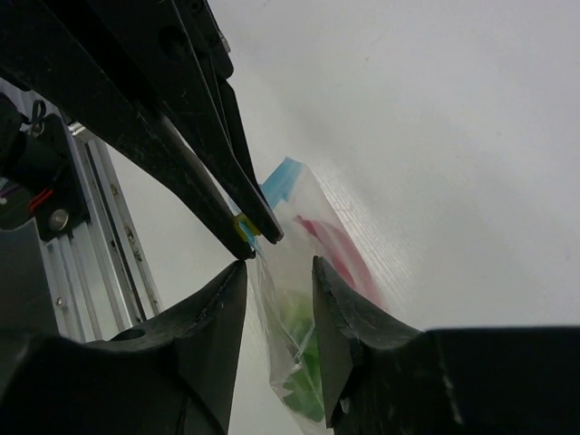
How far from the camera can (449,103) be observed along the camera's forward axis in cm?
36.0

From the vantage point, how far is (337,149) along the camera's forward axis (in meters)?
0.380

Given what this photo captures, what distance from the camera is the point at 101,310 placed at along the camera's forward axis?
401mm

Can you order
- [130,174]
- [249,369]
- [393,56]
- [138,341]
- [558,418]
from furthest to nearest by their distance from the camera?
[130,174] > [393,56] > [249,369] > [138,341] > [558,418]

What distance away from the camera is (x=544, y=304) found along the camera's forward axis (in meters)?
0.282

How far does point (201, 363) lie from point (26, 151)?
488mm

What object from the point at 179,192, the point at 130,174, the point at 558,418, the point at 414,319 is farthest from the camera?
the point at 130,174

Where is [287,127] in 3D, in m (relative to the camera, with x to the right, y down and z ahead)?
(-0.005, -0.106, 0.408)

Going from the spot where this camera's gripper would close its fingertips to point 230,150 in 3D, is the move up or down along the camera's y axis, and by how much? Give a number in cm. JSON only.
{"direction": "up", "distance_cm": 4.4}

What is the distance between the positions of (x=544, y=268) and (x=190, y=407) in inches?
12.57

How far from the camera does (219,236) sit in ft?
0.456

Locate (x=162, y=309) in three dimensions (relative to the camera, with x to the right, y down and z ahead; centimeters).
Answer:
(-13.8, 9.5, 38.1)

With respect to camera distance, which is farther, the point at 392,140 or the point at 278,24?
the point at 278,24

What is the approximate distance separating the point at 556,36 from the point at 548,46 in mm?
13

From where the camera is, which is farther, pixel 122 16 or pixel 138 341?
pixel 122 16

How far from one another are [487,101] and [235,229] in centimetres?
32.4

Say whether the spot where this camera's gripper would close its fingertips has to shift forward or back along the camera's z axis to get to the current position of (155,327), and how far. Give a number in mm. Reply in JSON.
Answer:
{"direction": "back", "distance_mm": 69}

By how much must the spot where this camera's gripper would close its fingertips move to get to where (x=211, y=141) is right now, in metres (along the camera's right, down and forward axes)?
(-0.022, -0.046, -0.027)

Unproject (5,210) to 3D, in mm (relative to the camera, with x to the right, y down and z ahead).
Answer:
(-401, -13, 496)

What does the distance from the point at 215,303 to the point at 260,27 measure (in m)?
0.469

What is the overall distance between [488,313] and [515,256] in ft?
0.173

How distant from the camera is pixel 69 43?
0.308 ft

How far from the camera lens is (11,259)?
18.30 inches

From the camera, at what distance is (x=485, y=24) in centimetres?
37.9

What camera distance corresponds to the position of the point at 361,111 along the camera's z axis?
38.7 cm

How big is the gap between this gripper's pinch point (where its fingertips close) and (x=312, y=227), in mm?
208

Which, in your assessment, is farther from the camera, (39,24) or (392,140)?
(392,140)
